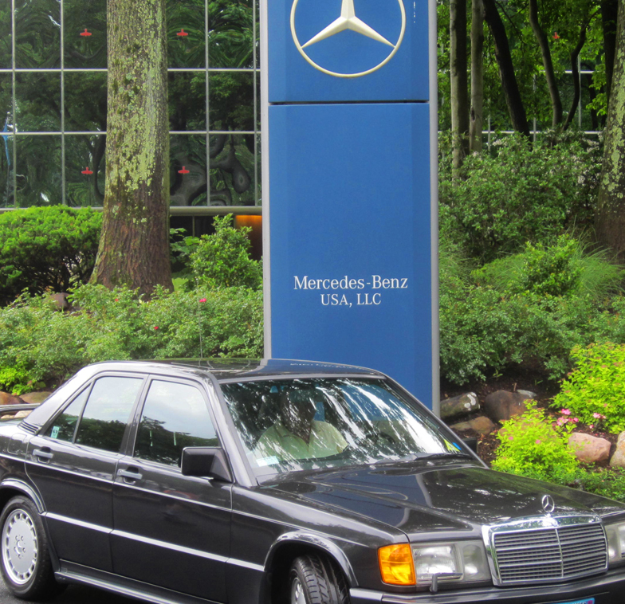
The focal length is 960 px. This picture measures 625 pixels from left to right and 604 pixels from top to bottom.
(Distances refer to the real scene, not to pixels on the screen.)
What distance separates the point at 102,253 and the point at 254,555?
9.88m

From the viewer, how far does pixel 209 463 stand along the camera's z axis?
4.70 metres

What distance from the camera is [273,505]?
4.48m

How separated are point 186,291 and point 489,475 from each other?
8810 mm

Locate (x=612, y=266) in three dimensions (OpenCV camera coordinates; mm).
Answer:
(4166, -491, 13341)

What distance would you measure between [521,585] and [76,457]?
2.78m

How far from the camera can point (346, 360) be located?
8.55m

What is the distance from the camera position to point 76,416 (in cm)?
588

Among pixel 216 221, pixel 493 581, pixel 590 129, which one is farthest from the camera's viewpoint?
pixel 590 129

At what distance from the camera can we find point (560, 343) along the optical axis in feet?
34.0

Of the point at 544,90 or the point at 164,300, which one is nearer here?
the point at 164,300

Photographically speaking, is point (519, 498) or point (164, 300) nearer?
point (519, 498)

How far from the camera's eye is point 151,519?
506 centimetres

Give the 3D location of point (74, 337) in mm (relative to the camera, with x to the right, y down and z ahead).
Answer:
(-2779, 414, 11147)

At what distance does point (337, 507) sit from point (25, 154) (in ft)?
92.4

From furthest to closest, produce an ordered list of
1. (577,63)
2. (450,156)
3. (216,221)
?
1. (577,63)
2. (450,156)
3. (216,221)

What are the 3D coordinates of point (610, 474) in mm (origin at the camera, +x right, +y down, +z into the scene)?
(2592, 1503, 8340)

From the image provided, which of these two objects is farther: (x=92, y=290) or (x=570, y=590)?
(x=92, y=290)

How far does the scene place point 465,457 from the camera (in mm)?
5379

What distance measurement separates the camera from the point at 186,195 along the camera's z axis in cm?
3094

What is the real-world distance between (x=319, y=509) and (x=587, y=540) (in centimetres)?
121

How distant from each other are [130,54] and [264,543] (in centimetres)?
1064

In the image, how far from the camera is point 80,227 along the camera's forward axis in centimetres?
1706
